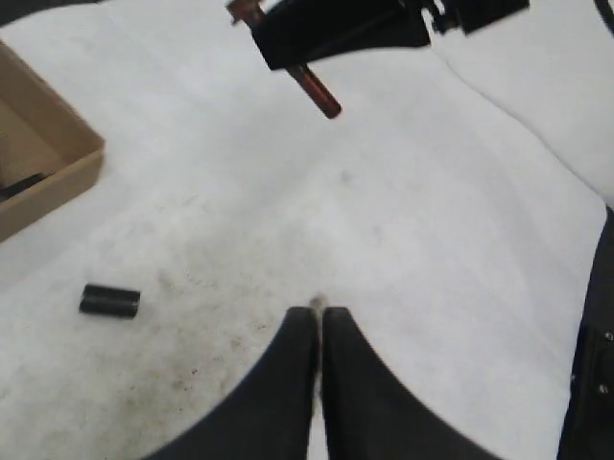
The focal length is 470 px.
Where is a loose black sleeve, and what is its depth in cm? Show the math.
Location: (110, 302)
Endpoints: (108, 315), (111, 288)
Size in the image = sqrt((111 - 108)**2 + (315 - 288)**2) = 27 px
True size ~ 1.8 cm
Depth = focal length * true size / size in the image = 470 * 1.8 / 27 = 31.3 cm
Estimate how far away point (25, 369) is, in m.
0.27
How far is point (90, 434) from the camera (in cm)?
26.9
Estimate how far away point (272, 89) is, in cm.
50.2
